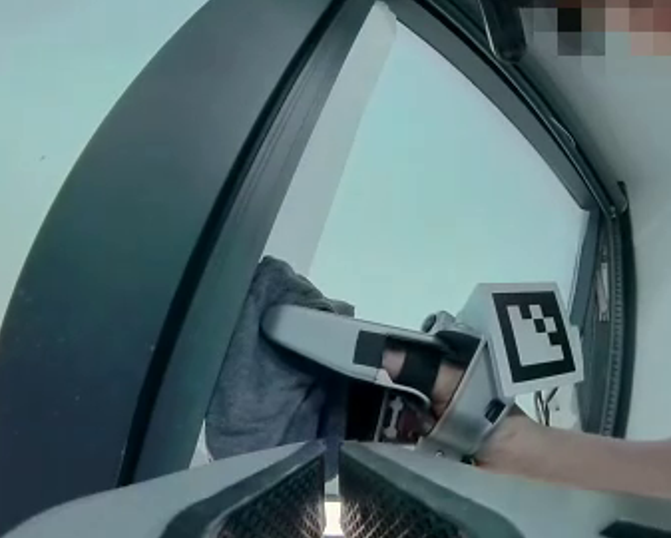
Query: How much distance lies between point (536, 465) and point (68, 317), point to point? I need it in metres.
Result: about 0.272 m
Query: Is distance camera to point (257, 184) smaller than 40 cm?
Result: yes
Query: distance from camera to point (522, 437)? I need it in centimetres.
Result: about 14.8 cm
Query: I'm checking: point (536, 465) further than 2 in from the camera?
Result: yes
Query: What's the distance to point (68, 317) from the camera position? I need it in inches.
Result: about 4.6 in
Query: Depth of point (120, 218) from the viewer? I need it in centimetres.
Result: about 13.6 cm
